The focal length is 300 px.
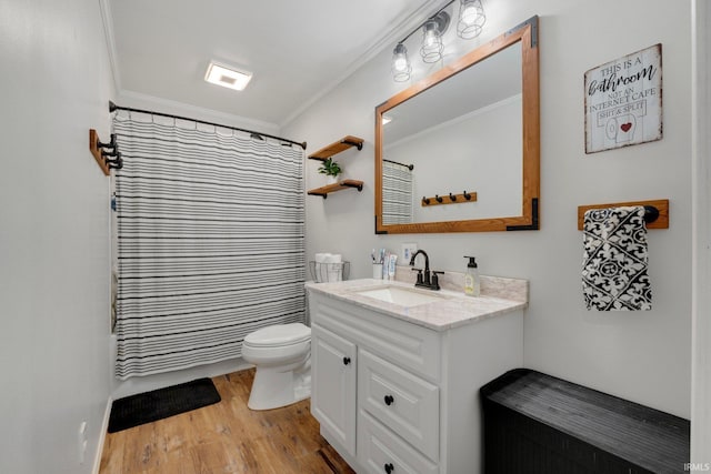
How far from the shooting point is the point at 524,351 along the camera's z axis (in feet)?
4.11

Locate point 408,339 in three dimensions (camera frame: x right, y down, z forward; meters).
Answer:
(0.19, 0.38, 1.10)

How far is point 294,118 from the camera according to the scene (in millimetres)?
3082

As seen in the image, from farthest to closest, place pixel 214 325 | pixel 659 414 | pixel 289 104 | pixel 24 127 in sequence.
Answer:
pixel 289 104 → pixel 214 325 → pixel 659 414 → pixel 24 127

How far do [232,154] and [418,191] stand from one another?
1623 millimetres

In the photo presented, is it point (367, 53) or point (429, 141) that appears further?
point (367, 53)

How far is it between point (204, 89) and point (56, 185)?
2153mm

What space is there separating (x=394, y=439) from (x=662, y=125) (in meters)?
1.41

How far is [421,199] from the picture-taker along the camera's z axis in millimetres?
1734

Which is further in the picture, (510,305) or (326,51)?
(326,51)

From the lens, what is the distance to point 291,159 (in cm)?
281

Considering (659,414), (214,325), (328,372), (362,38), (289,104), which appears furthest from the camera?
(289,104)

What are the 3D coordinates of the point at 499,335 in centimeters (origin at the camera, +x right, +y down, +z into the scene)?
(56, 38, 116)

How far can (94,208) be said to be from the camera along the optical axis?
139 cm

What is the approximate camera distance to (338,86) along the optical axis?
243 cm

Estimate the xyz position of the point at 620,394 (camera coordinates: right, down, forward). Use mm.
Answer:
(901, 537, 1013)

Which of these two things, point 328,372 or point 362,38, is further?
point 362,38

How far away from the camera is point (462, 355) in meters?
1.02

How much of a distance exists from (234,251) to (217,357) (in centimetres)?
87

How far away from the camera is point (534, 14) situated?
4.05 feet

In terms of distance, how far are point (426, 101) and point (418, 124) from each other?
129 millimetres

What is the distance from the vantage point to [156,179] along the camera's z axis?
7.13 ft

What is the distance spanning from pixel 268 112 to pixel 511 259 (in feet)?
9.05
